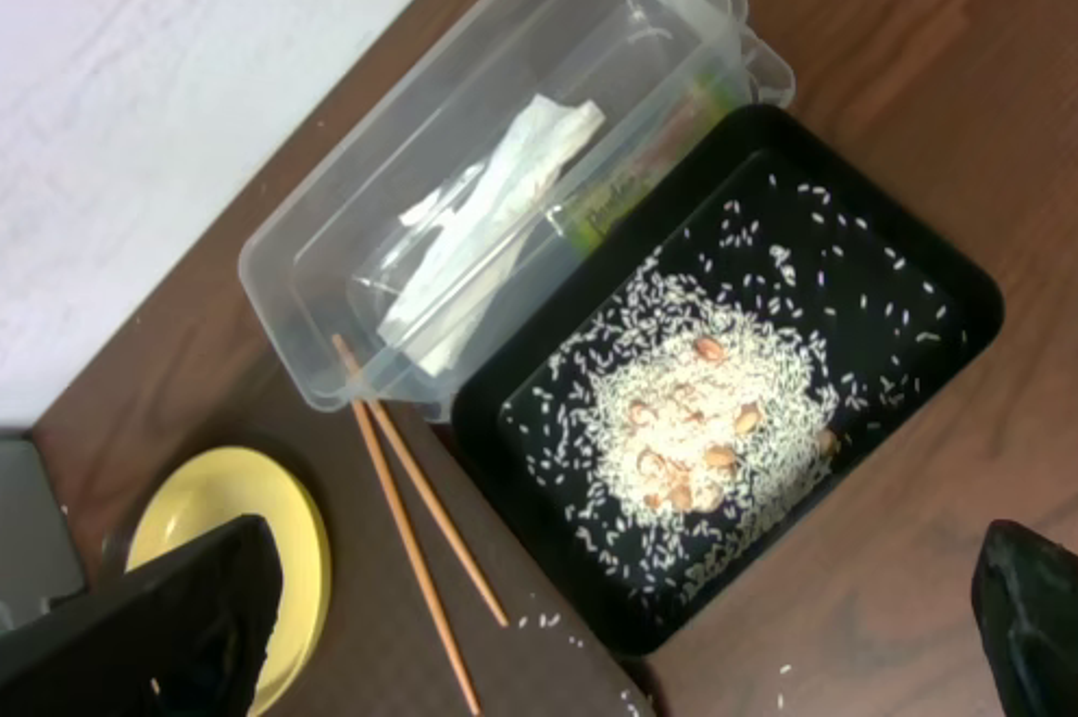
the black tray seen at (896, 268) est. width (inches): 7.5
